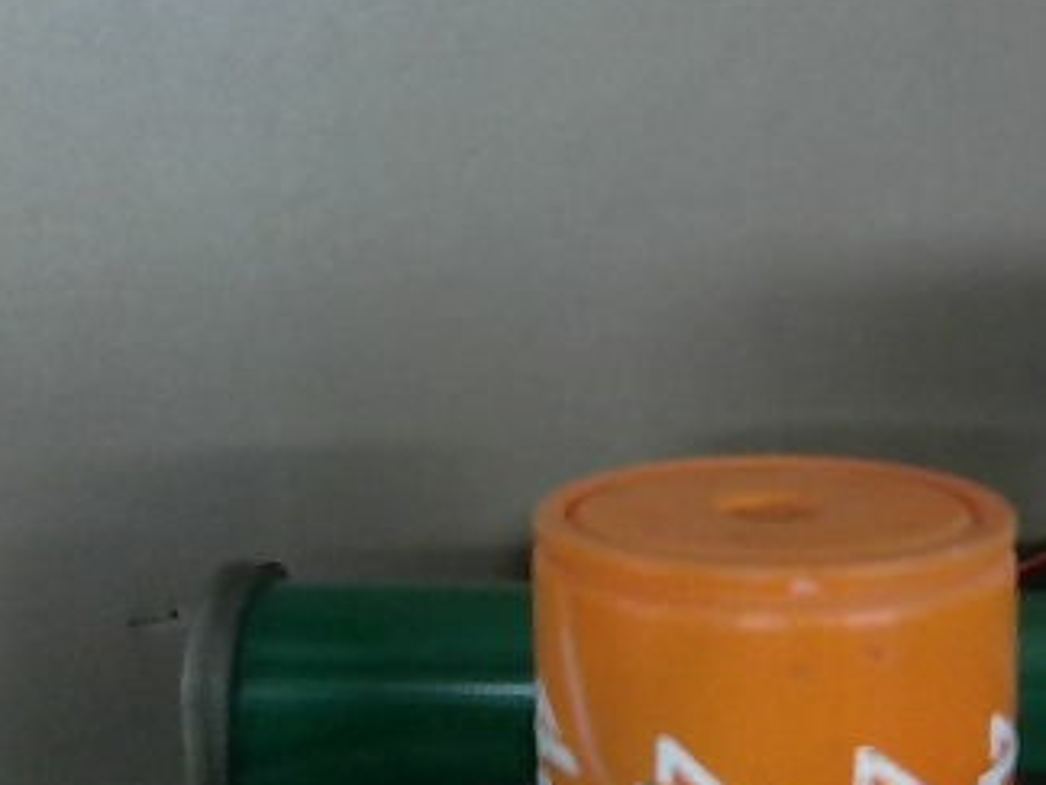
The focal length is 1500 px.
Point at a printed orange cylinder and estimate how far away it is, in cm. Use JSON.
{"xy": [776, 638], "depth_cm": 12.5}
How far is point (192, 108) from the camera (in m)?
0.237
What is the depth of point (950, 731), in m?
0.131
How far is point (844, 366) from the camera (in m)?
0.236
